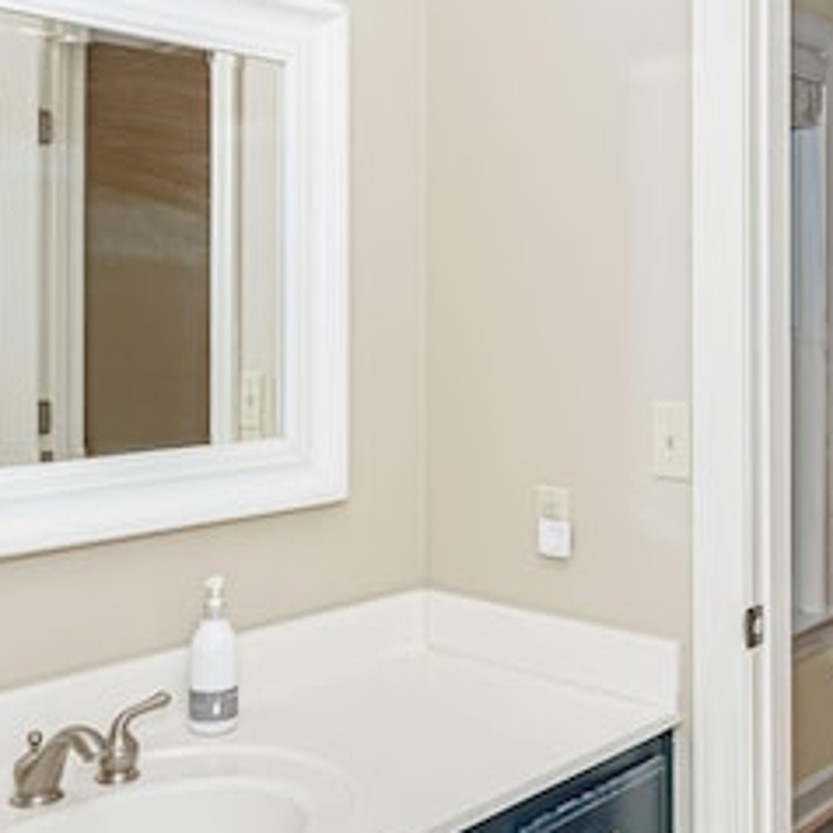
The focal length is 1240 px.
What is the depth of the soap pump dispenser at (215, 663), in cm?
170.6
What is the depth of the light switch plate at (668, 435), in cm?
181.5
